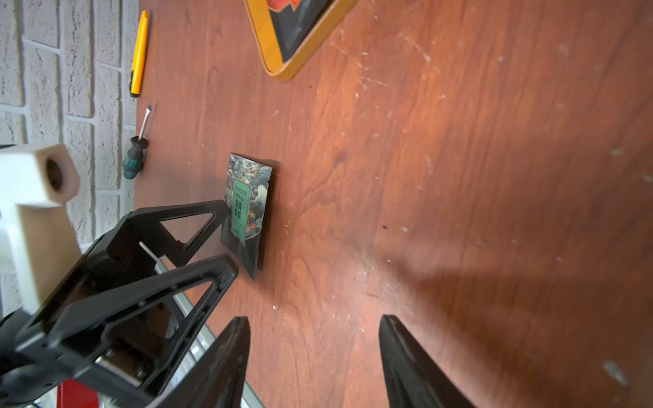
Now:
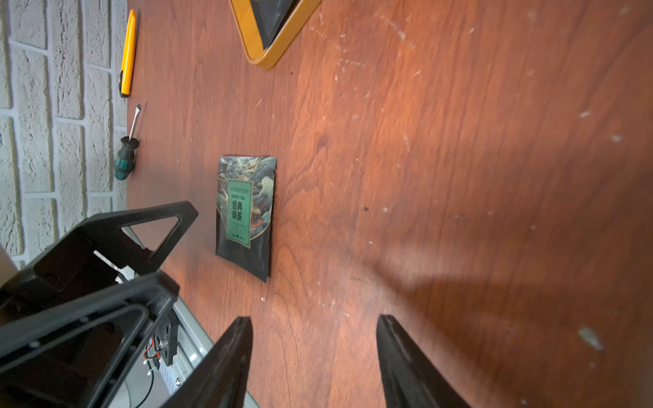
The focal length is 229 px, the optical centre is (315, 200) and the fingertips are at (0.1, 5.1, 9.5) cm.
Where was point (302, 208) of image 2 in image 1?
[318, 221]
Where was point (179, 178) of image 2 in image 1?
[190, 180]
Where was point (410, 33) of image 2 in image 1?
[435, 57]
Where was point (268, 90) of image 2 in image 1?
[285, 101]
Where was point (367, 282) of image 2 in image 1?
[384, 299]
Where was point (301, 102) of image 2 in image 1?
[319, 116]
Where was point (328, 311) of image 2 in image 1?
[342, 325]
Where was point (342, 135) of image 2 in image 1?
[362, 152]
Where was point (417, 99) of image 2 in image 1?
[441, 122]
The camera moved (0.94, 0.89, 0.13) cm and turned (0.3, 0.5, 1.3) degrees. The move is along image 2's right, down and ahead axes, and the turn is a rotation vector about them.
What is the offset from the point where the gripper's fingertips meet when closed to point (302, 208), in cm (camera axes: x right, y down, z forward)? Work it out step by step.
In image 1: (318, 221)
Lens distortion: small
With the camera's turn undone = (318, 221) rotated by (-0.3, -0.5, -1.3) degrees = (316, 222)
Disparity in x = 316 - 302 = 14 px
Pixels from centre = 316 - 315 = 1 px
Depth = (focal length * move right - pixels from centre * move ahead) / disparity = (229 * 0.94 - 1 * 0.13) / 14 = (215.26 - 0.13) / 14 = 215.13 / 14 = 15.4 cm
Right of the camera = (x - centre x) * depth / focal length = (302 - 315) * 15.4 / 229 = -0.9 cm
Down from the camera = (y - centre y) * depth / focal length = (208 - 200) * 15.4 / 229 = 0.5 cm
Offset = (right, down, depth) - fingertips = (-0.9, 0.5, 15.4) - (0.1, 5.1, 9.5) = (-1.0, -4.6, 5.9) cm
Between the fingers? no
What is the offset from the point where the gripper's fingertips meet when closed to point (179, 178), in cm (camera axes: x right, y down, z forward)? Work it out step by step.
In image 1: (190, 180)
Lens distortion: small
With the camera's turn undone = (190, 180) rotated by (-0.3, -0.5, -1.3) degrees = (187, 184)
Disparity in x = 187 - 179 = 8 px, too small to triangulate
Depth ~ 28.5 cm
Right of the camera ~ -16.8 cm
Down from the camera ~ -2.5 cm
Offset = (right, down, depth) - fingertips = (-16.8, -2.5, 28.5) - (0.1, 5.1, 9.5) = (-16.9, -7.6, 19.0) cm
Between the fingers? no
